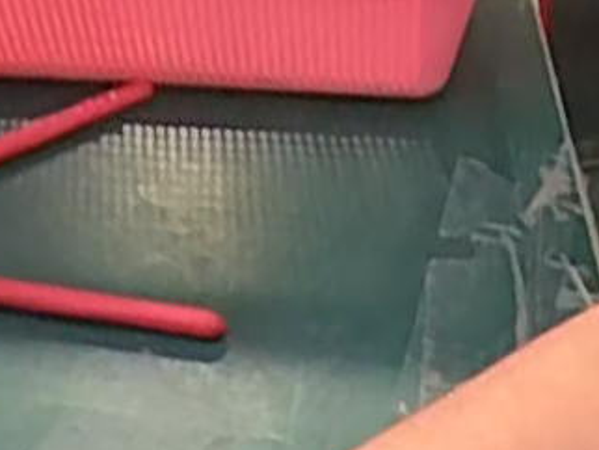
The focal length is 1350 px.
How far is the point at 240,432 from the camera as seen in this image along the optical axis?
37.6 centimetres

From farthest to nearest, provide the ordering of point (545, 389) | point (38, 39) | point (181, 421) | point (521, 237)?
point (38, 39) → point (521, 237) → point (181, 421) → point (545, 389)

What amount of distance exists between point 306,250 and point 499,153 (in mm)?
90

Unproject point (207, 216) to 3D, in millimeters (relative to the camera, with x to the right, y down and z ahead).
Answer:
(-31, -3, 455)

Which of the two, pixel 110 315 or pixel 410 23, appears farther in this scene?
pixel 410 23

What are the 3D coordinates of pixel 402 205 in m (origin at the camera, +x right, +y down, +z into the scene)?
(0.035, -0.007, 0.457)

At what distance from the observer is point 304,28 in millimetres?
481

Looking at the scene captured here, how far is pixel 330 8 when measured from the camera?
0.47m

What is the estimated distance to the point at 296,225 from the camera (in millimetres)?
448

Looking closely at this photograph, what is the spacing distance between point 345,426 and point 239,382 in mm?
36

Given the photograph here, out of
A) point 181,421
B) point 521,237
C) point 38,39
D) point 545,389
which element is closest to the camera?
point 545,389

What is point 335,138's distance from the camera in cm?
49.5

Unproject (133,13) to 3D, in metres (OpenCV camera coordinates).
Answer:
(-0.059, -0.075, 0.481)

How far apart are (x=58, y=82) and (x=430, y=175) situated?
14.8 cm

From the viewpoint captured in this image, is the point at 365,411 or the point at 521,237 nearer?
the point at 365,411

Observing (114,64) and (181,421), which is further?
(114,64)

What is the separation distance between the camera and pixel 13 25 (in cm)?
48.9

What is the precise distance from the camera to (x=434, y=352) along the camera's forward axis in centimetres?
40.0

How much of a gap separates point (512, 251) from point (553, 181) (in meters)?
0.04

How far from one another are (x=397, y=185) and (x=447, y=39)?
5.8 cm

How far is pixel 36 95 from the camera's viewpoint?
51.4cm

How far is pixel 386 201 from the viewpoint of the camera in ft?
1.51

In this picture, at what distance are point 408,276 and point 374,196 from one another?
0.04 metres
